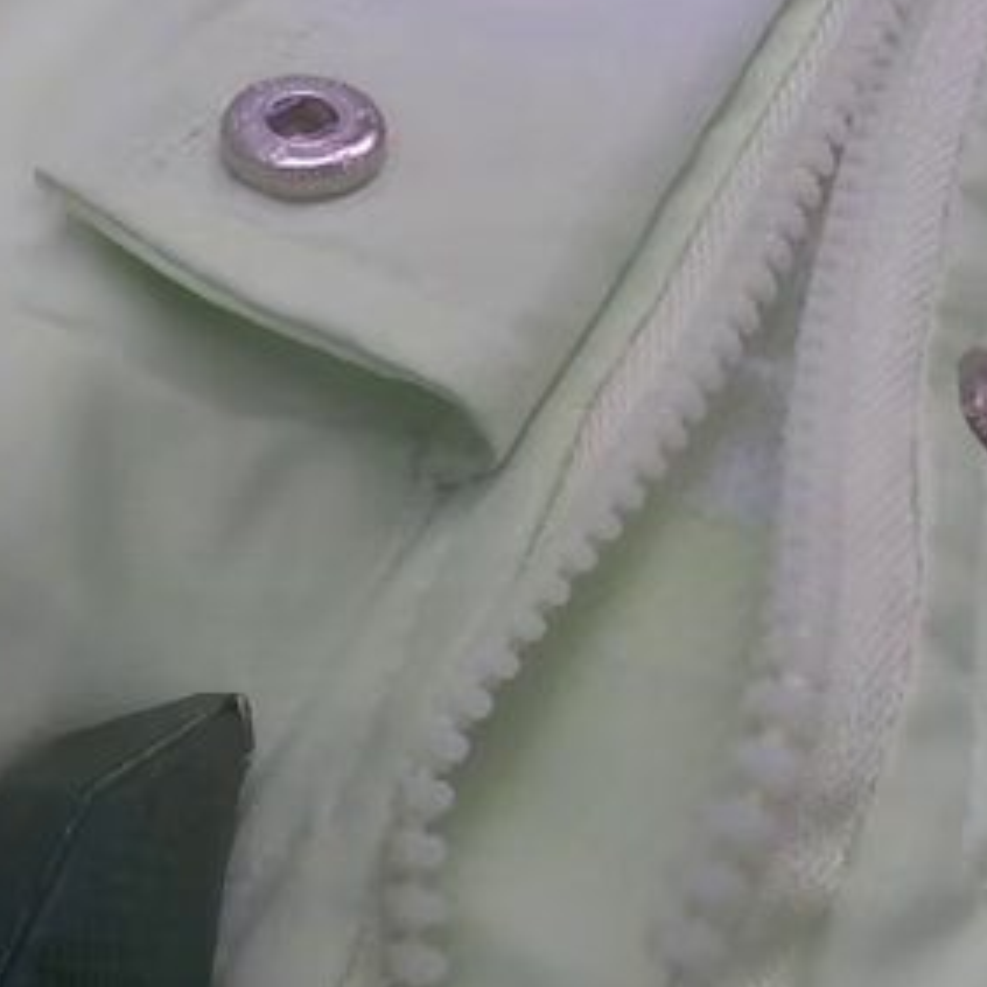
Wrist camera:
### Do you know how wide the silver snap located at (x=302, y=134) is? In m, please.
Probably around 0.012 meters.

